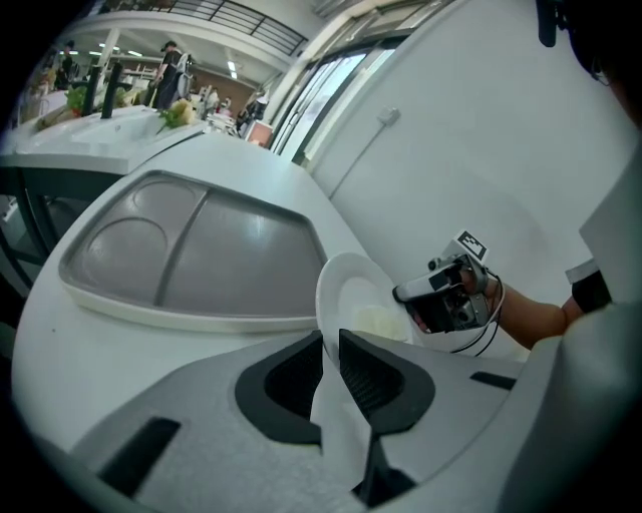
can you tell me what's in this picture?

a gripper's black-tipped jaws are near a white plate on a white table with a divided grey tray, while a person's arm with a handheld device reaches in from the right.

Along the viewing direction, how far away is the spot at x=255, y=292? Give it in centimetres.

17.3

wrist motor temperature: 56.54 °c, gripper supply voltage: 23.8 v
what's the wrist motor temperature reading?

56.54 °c

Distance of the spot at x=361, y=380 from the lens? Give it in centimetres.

7.9

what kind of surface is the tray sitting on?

a white tabletop

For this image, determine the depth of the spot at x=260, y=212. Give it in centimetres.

27.4

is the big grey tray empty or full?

empty

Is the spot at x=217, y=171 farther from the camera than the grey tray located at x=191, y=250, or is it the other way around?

spot at x=217, y=171

